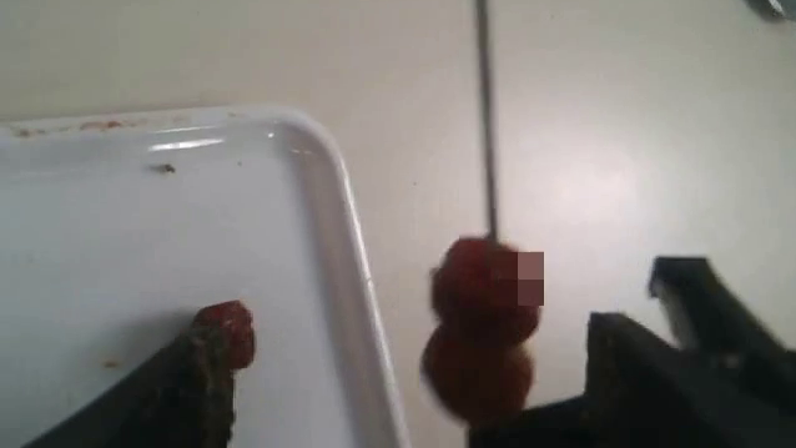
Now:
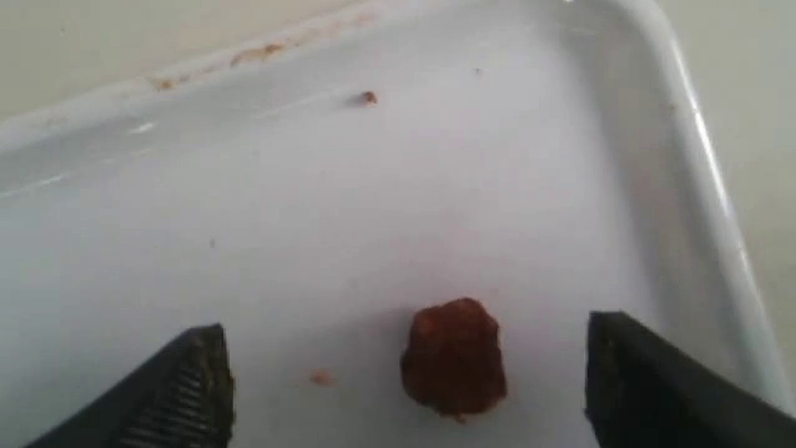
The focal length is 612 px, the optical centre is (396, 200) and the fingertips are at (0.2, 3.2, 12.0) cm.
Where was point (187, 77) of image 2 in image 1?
[43, 131]
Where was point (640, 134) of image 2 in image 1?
[325, 214]
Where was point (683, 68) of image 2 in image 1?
[348, 184]
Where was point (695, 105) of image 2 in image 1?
[352, 205]
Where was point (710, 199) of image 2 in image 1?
[357, 250]
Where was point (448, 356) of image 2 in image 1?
[228, 332]
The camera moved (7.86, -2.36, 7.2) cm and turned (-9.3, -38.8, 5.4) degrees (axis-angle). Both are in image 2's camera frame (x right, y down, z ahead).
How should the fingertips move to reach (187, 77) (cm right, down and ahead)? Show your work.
In image 1: (43, 131)
Lens distortion: small
Corrected for the turn = (43, 131) rotated by (9.3, 38.8, -5.4) degrees = (479, 51)
Disparity in x = 479 - 187 = 292 px
Pixels from centre = 479 - 396 = 83 px
Depth = (focal length * move right - pixels from centre * move ahead) / disparity = (612 * 7.86 - 83 * 7.2) / 292 = (4810.32 - 597.6) / 292 = 4212.72 / 292 = 14.4 cm
Right of the camera = (x - centre x) * depth / focal length = (187 - 396) * 14.4 / 612 = -4.9 cm
Down from the camera = (y - centre y) * depth / focal length = (77 - 200) * 14.4 / 612 = -2.9 cm
From the fingertips = (right, down, depth) - fingertips = (-4.9, -2.9, 14.4) - (0.2, 3.2, 12.0) = (-5.1, -6.1, 2.4) cm
Would the fingertips close on that exact spot? no
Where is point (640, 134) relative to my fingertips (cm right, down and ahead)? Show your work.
In image 1: (325, 214)
Lens distortion: small
Corrected for the turn = (325, 214) rotated by (9.3, 38.8, -5.4) degrees = (780, 89)
Disparity in x = 780 - 640 = 140 px
Pixels from centre = 780 - 396 = 384 px
Depth = (focal length * move right - pixels from centre * move ahead) / disparity = (612 * 7.86 - 384 * 7.2) / 140 = (4810.32 - 2764.8) / 140 = 2045.52 / 140 = 14.6 cm
Right of the camera = (x - centre x) * depth / focal length = (640 - 396) * 14.6 / 612 = 5.8 cm
Down from the camera = (y - centre y) * depth / focal length = (134 - 200) * 14.6 / 612 = -1.6 cm
From the fingertips = (right, down, depth) - fingertips = (5.8, -1.6, 14.6) - (0.2, 3.2, 12.0) = (5.6, -4.8, 2.6) cm
Would the fingertips close on that exact spot? no
